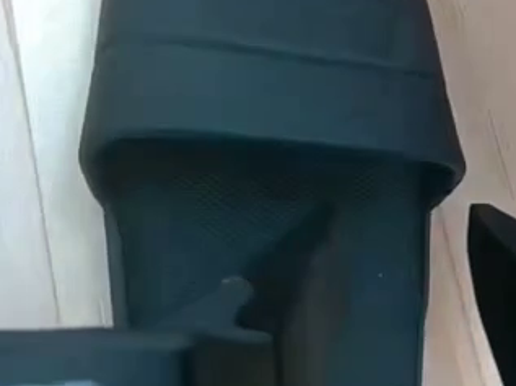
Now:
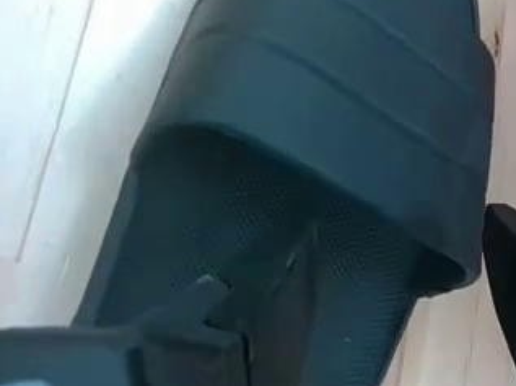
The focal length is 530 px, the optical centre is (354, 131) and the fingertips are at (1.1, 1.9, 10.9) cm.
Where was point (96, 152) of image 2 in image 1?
[85, 202]
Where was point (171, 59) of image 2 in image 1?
[89, 85]
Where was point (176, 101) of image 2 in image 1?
[93, 125]
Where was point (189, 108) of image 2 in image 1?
[102, 126]
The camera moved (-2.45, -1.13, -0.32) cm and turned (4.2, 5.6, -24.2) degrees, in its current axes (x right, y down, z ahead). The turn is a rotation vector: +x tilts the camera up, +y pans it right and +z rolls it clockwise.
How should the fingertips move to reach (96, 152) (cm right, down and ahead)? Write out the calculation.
In image 1: (85, 202)
Lens distortion: small
Corrected for the turn = (85, 202) rotated by (-4.2, -5.6, 24.2) degrees = (2, 110)
Shift in x = 2 - 96 = -94 px
Pixels from centre = 2 - 354 = -352 px
Depth = (focal length * move right - pixels from centre * move ahead) / shift = (530 * (-2.45) - (-352) * (-0.32)) / (-94) = (-1298.5 - 112.64) / (-94) = -1411.14 / (-94) = 15.0 cm
Right of the camera = (x - centre x) * depth / focal length = (96 - 354) * 15.0 / 530 = -7.3 cm
Down from the camera = (y - centre y) * depth / focal length = (152 - 131) * 15.0 / 530 = 0.6 cm
From the fingertips = (right, down, depth) - fingertips = (-7.3, 0.6, 15.0) - (1.1, 1.9, 10.9) = (-8.4, -1.3, 4.1) cm
Between the fingers? no
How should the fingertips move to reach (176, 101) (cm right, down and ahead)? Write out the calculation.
In image 1: (93, 125)
Lens distortion: small
Corrected for the turn = (93, 125) rotated by (-4.2, -5.6, 24.2) degrees = (47, 41)
Shift in x = 47 - 176 = -129 px
Pixels from centre = 47 - 354 = -307 px
Depth = (focal length * move right - pixels from centre * move ahead) / shift = (530 * (-2.45) - (-307) * (-0.32)) / (-129) = (-1298.5 - 98.24) / (-129) = -1396.74 / (-129) = 10.8 cm
Right of the camera = (x - centre x) * depth / focal length = (176 - 354) * 10.8 / 530 = -3.6 cm
Down from the camera = (y - centre y) * depth / focal length = (101 - 131) * 10.8 / 530 = -0.6 cm
From the fingertips = (right, down, depth) - fingertips = (-3.6, -0.6, 10.8) - (1.1, 1.9, 10.9) = (-4.7, -2.5, -0.1) cm
Between the fingers? no
